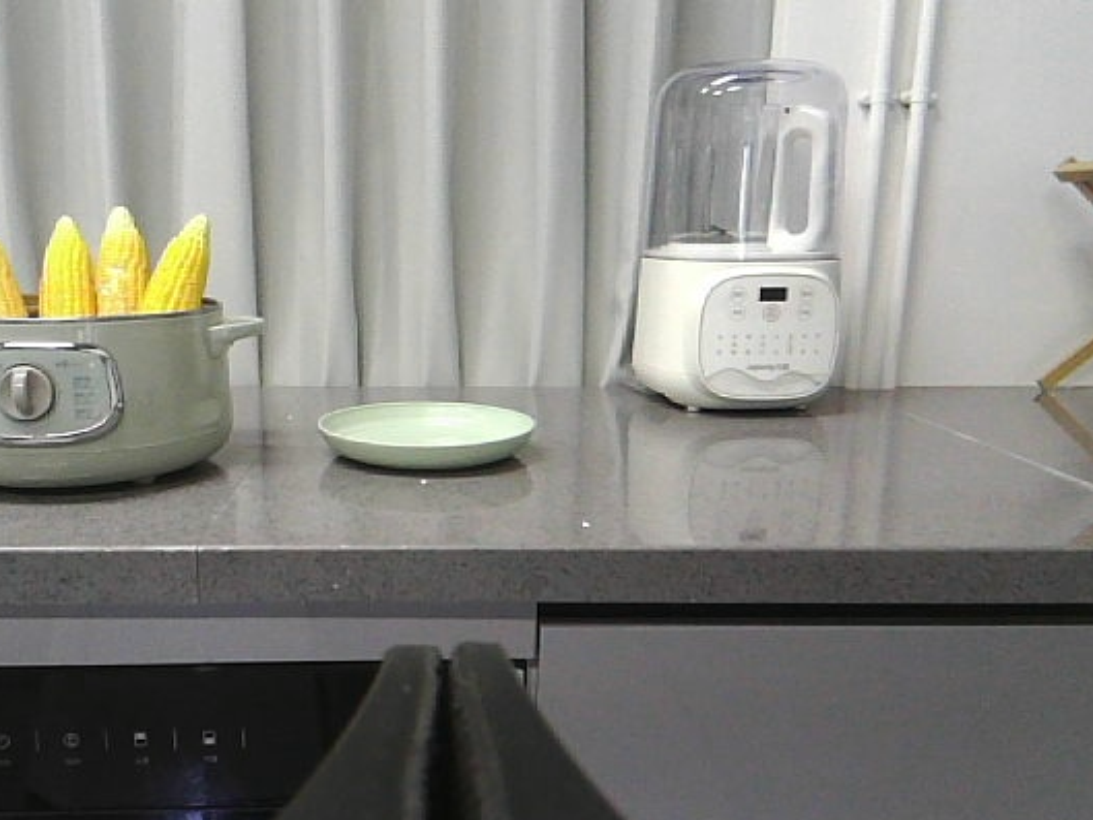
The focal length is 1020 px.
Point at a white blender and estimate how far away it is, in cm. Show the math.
Pixel: (734, 331)
Edges: (734, 407), (744, 62)
Apparent span = sqrt((744 - 734)^2 + (407 - 62)^2) = 345 px
Actual span: about 36.2 cm
Depth = focal length * actual span / apparent span = 1020 * 36.2 / 345 = 107.0 cm
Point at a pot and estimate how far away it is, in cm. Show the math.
Pixel: (27, 401)
Edges: (68, 318), (69, 485)
Apparent span = sqrt((69 - 68)^2 + (485 - 318)^2) = 167 px
Actual span: about 12.4 cm
Depth = focal length * actual span / apparent span = 1020 * 12.4 / 167 = 75.7 cm
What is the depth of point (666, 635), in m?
0.710
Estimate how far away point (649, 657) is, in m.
0.713
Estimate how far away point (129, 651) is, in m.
0.702
